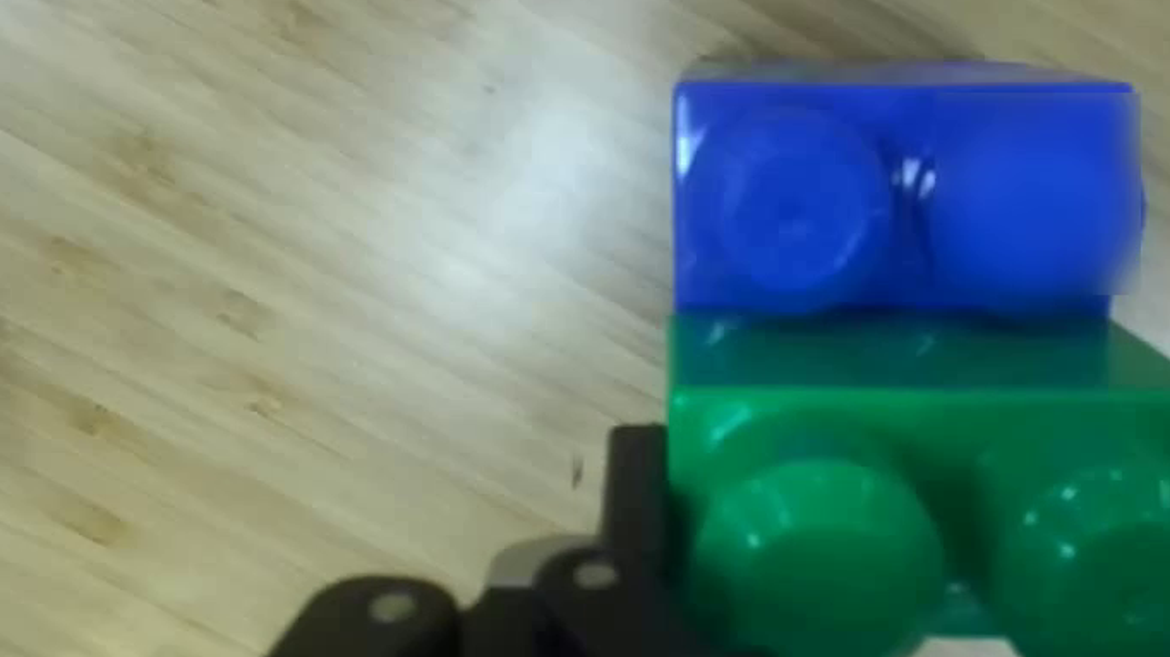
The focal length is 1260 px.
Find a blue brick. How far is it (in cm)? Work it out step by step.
Position in the image: (906, 186)
Opposite edges: (675, 190), (1141, 190)
Apparent size = 1141 - 675 = 466 px
Actual size ≈ 6.1 cm
Distance = focal length · actual size / apparent size = 1260 · 6.1 / 466 = 16.5 cm
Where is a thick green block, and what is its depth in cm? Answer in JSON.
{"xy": [944, 474], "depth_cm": 14.5}
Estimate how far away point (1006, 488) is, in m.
0.14
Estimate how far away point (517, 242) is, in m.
0.28
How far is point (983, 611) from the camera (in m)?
0.15
